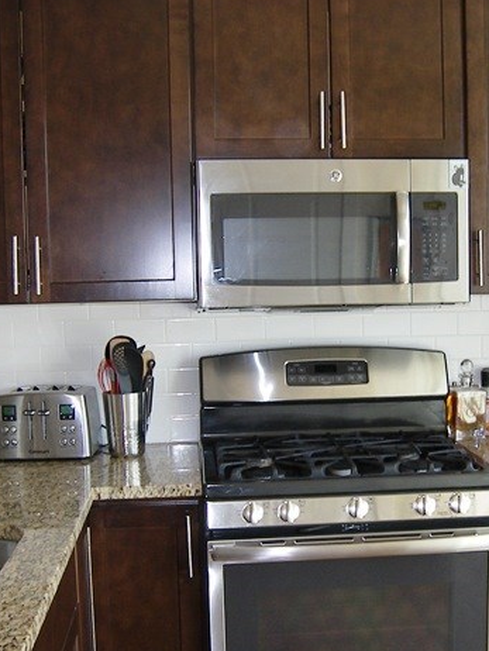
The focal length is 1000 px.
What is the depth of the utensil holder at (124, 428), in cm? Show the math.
Endpoints: (122, 393), (128, 457)
Physical size ≈ 18.9 cm
Size in the image = √((128 − 122)² + (457 − 393)²) = 64 px
Distance = focal length × physical size / size in the image = 1000 × 18.9 / 64 = 295.3 cm
